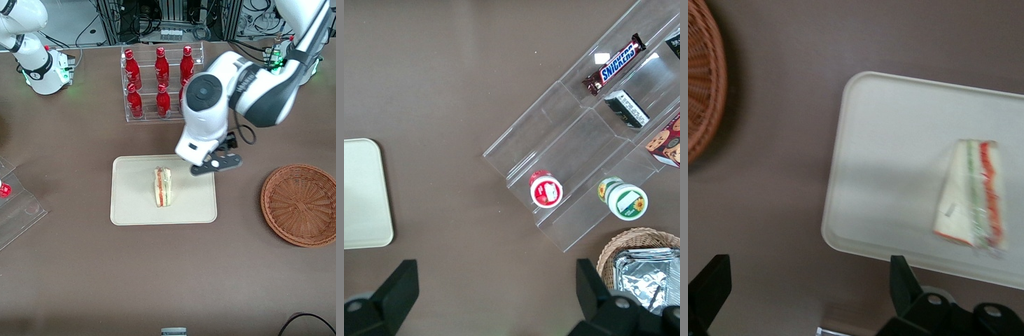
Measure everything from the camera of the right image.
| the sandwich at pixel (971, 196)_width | 82mm |
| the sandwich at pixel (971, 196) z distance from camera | 378mm |
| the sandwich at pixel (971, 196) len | 154mm |
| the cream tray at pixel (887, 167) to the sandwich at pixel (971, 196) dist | 124mm |
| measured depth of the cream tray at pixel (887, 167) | 388mm |
